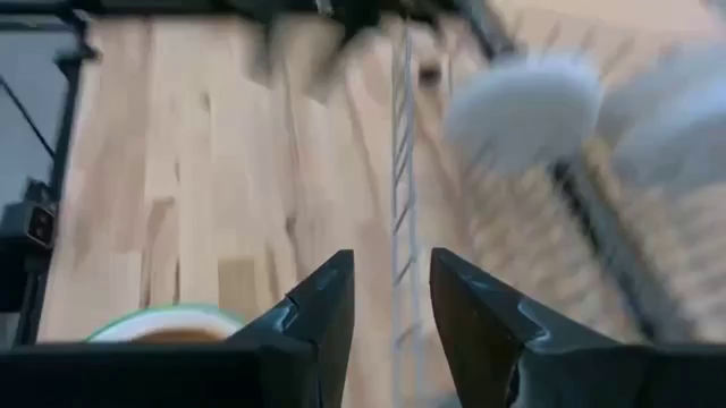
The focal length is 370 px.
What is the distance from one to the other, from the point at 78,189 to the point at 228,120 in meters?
0.22

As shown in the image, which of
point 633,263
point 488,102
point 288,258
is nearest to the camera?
point 488,102

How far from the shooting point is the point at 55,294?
0.42 m

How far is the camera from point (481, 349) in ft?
0.24

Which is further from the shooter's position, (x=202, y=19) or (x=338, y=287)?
(x=202, y=19)

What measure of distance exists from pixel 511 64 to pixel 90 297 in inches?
21.84

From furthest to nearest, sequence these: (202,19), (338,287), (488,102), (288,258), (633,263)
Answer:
(202,19) > (633,263) > (288,258) > (488,102) > (338,287)

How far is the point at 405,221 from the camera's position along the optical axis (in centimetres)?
53.7

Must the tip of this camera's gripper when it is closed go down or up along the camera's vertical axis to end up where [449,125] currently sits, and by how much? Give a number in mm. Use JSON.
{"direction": "up", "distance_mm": 117}

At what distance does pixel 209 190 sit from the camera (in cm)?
51.5

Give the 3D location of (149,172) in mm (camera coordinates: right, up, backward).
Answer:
(-301, 42, -516)

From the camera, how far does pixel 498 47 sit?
29.51 inches

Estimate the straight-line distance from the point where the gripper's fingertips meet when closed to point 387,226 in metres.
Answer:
0.42

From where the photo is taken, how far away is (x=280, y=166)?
553 mm

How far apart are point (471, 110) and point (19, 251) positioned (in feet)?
1.80

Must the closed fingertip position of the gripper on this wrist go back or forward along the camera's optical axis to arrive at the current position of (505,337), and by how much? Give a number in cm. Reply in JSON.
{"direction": "back", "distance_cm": 4.5}

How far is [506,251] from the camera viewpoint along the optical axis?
536mm

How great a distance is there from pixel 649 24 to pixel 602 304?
81.4 centimetres

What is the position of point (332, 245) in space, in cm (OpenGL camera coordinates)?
(-4.0, -5.8, -50.2)

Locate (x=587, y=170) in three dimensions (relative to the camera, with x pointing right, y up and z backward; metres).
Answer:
(0.385, 0.055, -0.624)

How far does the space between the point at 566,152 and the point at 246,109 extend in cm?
48.5

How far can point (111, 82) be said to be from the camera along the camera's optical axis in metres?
0.59

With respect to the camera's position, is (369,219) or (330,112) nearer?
(369,219)

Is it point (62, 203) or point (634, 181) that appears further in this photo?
point (634, 181)

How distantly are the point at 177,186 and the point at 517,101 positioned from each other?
0.46m

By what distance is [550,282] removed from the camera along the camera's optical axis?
521mm

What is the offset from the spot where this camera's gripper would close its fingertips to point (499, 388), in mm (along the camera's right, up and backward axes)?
(15, -16, 42)
